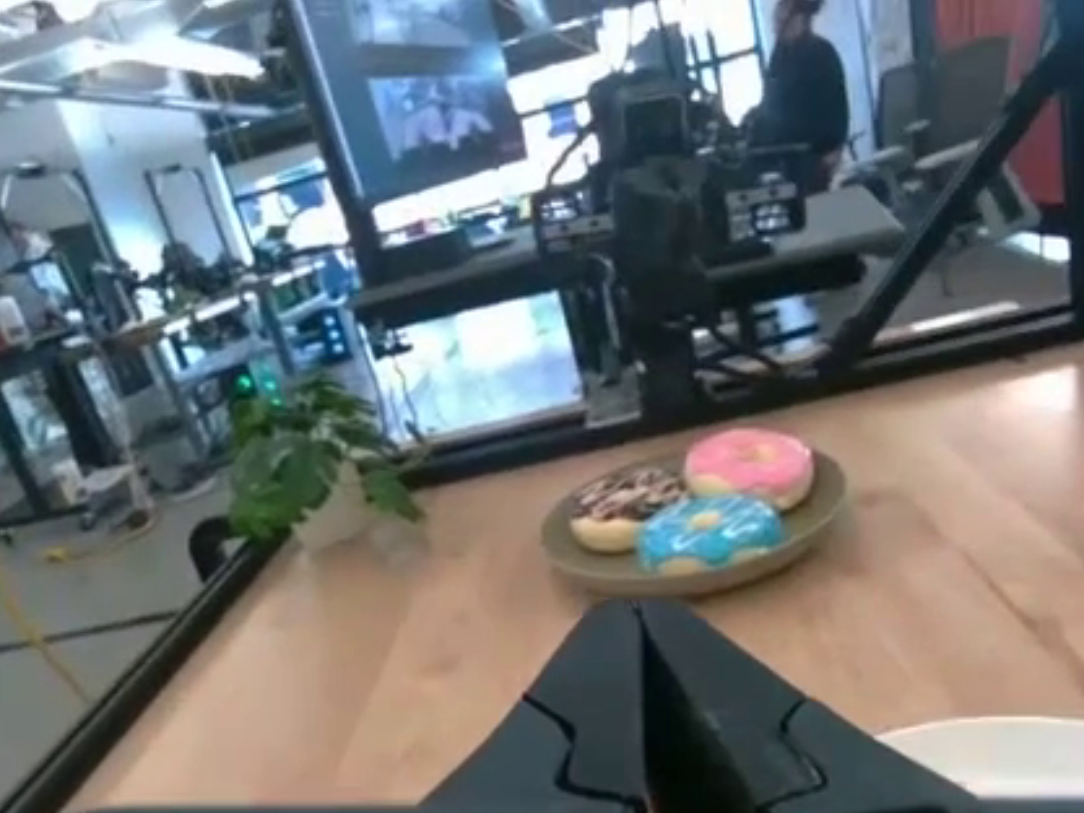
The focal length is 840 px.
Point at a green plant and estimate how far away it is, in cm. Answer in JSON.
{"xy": [313, 437], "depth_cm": 63.8}
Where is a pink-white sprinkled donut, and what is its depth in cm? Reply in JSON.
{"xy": [752, 461], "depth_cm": 51.6}
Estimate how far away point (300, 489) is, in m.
0.621
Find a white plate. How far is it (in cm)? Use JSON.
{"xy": [999, 757], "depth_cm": 28.9}
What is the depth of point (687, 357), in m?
0.719
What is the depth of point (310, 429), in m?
0.648
